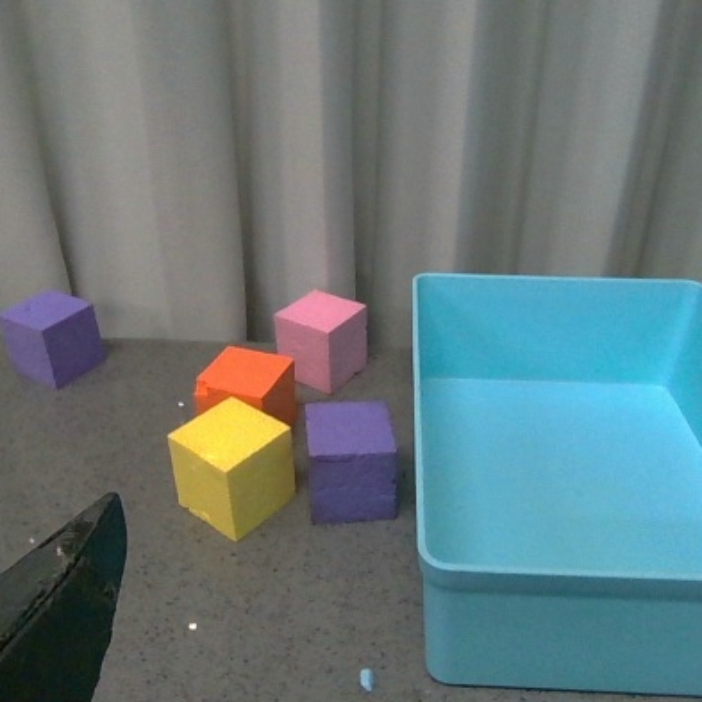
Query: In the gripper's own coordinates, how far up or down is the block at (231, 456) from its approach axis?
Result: down: 21.5cm
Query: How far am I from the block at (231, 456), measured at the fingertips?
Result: about 36.7cm
